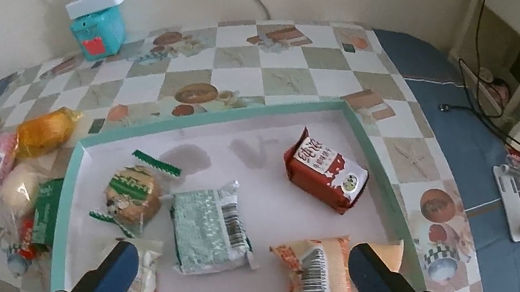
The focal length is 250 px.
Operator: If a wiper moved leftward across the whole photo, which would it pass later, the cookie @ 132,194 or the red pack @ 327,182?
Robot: The cookie.
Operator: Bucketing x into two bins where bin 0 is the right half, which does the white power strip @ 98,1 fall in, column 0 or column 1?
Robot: Column 1.
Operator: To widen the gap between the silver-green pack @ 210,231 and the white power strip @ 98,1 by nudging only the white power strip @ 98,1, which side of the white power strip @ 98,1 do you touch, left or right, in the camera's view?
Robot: Right.
